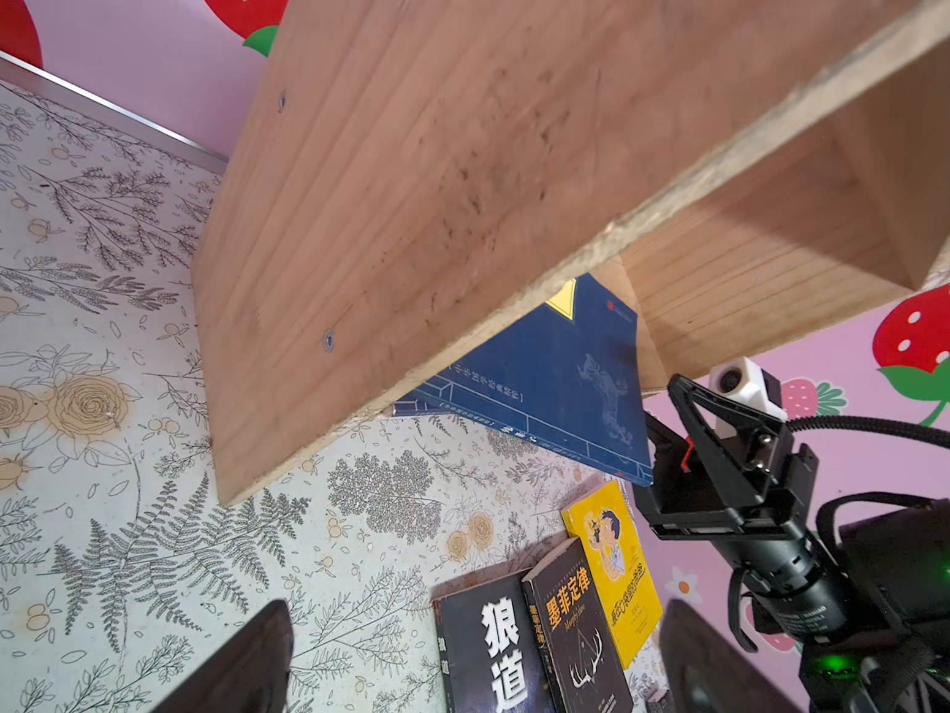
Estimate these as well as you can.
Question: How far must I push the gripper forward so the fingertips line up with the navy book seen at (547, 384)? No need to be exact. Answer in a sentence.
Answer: Only counting the approach direction, the navy book seen at (547, 384) is forward of the fingertip plane by 16 centimetres.

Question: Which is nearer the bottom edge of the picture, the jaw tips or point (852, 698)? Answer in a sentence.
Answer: Point (852, 698) is closer to the bottom edge than the jaw tips.

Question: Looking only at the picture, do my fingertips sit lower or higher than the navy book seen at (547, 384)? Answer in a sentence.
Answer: In the picture, the fingertips appear lower than the navy book seen at (547, 384).

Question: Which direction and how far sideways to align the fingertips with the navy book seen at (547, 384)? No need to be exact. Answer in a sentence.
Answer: I need to move sideways to line up with the navy book seen at (547, 384), and the move is 4 centimetres right.

